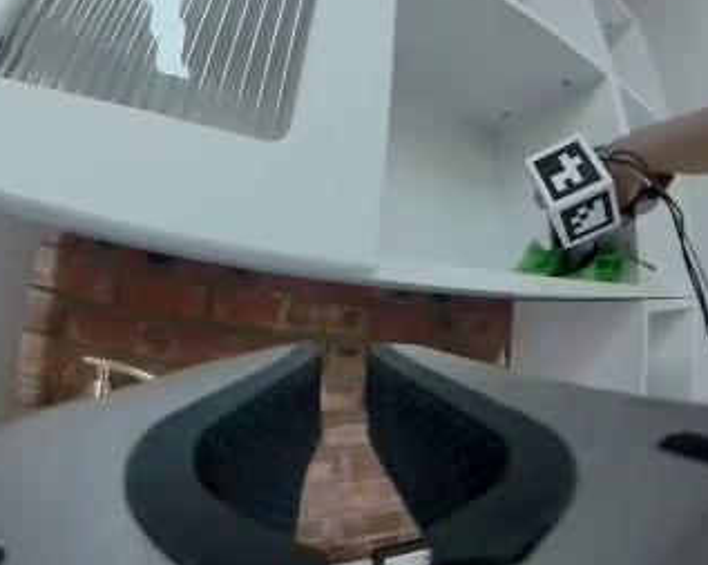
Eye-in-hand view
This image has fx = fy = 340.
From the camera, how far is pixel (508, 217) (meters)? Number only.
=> 0.567
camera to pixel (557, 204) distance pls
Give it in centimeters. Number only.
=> 28.8
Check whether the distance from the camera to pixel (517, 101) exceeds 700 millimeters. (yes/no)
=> no
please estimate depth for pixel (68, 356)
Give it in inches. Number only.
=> 14.8
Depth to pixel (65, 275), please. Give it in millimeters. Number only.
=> 370
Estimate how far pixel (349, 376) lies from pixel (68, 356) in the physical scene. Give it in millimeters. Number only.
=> 396
